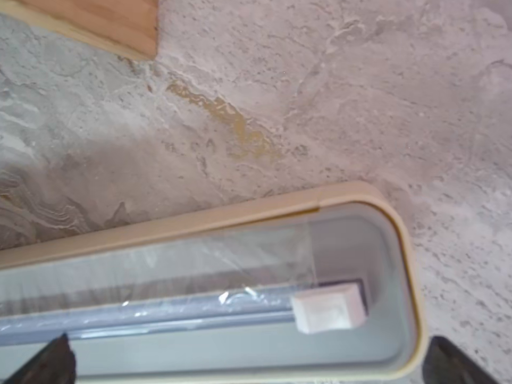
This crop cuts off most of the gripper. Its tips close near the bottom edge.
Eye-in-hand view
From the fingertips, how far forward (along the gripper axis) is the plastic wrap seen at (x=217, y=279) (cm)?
approx. 3.1 cm
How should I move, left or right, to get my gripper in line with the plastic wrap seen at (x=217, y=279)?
left
